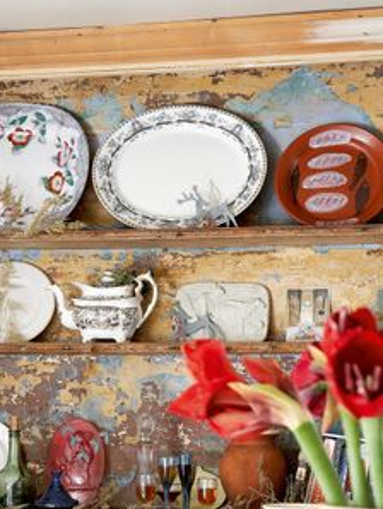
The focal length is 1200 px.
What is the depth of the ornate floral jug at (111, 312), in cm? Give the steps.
Opposite edges: (55, 301), (157, 301)
Real span ≈ 28.8 cm
Span in the image = 157 - 55 = 102 px
Depth = focal length * real span / span in the image = 1200 * 28.8 / 102 = 338.8 cm
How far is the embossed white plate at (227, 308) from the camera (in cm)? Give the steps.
Opposite edges: (173, 311), (271, 313)
Real span ≈ 28.1 cm
Span in the image = sqrt((271 - 173)^2 + (313 - 311)^2) = 98 px
Depth = focal length * real span / span in the image = 1200 * 28.1 / 98 = 344.1 cm
